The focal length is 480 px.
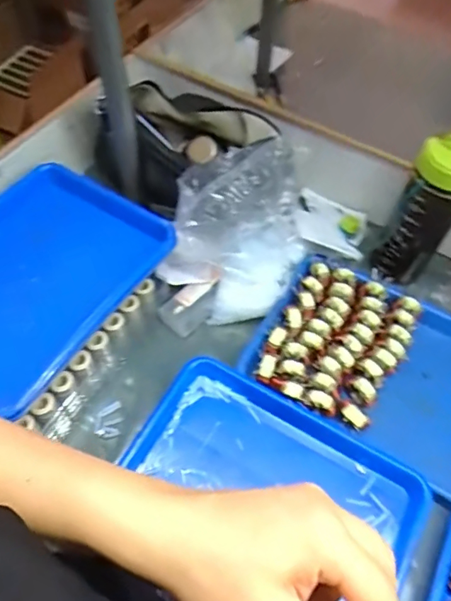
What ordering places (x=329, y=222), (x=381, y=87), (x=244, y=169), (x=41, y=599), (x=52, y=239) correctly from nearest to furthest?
(x=41, y=599) → (x=244, y=169) → (x=52, y=239) → (x=329, y=222) → (x=381, y=87)

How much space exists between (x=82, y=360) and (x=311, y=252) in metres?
0.35

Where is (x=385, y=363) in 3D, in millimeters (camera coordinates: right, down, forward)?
(210, 83, 624)

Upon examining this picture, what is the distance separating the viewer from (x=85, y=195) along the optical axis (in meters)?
0.68

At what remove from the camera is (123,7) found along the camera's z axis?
1.69 meters

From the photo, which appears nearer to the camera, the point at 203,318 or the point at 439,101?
the point at 203,318

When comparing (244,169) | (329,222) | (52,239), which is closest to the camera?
(244,169)

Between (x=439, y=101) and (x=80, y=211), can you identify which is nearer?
(x=80, y=211)

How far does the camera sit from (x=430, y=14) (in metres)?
1.72

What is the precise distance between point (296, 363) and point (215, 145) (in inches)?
13.52

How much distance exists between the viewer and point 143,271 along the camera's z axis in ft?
2.00

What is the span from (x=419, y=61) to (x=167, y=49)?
0.59 m

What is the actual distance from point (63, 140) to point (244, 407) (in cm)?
49.1

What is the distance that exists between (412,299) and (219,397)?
0.984 feet

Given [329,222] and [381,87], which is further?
[381,87]

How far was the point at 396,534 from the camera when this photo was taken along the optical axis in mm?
539

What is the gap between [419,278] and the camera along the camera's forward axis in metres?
0.72

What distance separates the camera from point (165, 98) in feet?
2.24

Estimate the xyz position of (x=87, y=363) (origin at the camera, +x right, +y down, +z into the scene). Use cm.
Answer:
(-17.3, 7.9, 59.9)

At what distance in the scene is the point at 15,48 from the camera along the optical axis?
1.66 m

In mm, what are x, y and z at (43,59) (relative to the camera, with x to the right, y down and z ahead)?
(-641, -850, 1685)

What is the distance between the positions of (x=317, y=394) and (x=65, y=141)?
0.54m

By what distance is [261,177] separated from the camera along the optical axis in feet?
1.95
